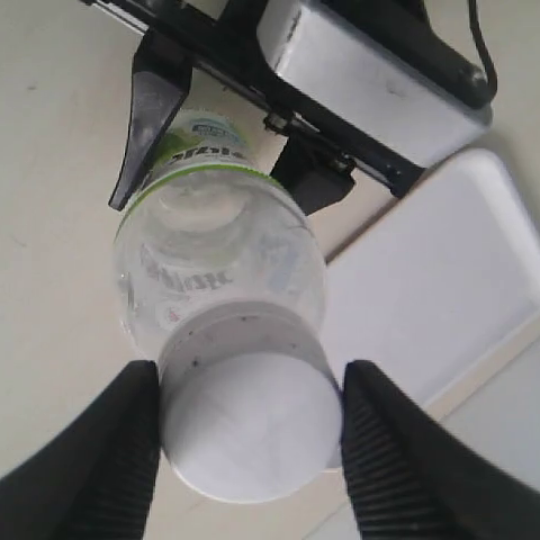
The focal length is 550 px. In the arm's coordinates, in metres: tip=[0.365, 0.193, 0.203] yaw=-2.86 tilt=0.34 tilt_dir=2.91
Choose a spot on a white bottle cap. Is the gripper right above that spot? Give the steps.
White bottle cap: at (236, 438)
Where the gripper would land: (206, 298)
Offset right in the image ≈ -0.012 m (measured parallel to the ground, though from here the point appears right of the landing spot)
Offset up in the image ≈ 0.021 m (measured parallel to the ground, though from here the point appears below the landing spot)
Image right, in the arm's axes = (cos(yaw), sin(yaw)) = (cos(-2.86), sin(-2.86)) = (-0.961, -0.278)
Image up, in the arm's axes = (-sin(yaw), cos(yaw)) = (0.278, -0.961)
Move = offset right × image right + offset up × image up = -0.012 × (-0.961, -0.278) + 0.021 × (0.278, -0.961) = (0.017, -0.017) m
Target = tip + move = (0.365, 0.193) + (0.017, -0.017) = (0.382, 0.176) m
Length of the move = √(0.017² + (-0.017)²) = 0.024 m
Lined up (within 0.02 m)? 0.024 ≥ 0.02, so no
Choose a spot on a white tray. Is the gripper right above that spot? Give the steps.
White tray: at (451, 272)
Where the gripper would land: (206, 298)
Offset right in the image ≈ 0.247 m
Offset up in the image ≈ -0.144 m (measured parallel to the ground, though from here the point appears above the landing spot)
Image right, in the arm's axes = (cos(yaw), sin(yaw)) = (cos(-2.86), sin(-2.86)) = (-0.961, -0.278)
Image up, in the arm's axes = (-sin(yaw), cos(yaw)) = (0.278, -0.961)
Move = offset right × image right + offset up × image up = 0.247 × (-0.961, -0.278) + (-0.144) × (0.278, -0.961) = (-0.277, 0.070) m
Target = tip + move = (0.365, 0.193) + (-0.277, 0.070) = (0.088, 0.263) m
Length of the move = √((-0.277)² + 0.070²) = 0.286 m
Lined up (within 0.02 m)? 0.286 ≥ 0.02, so no
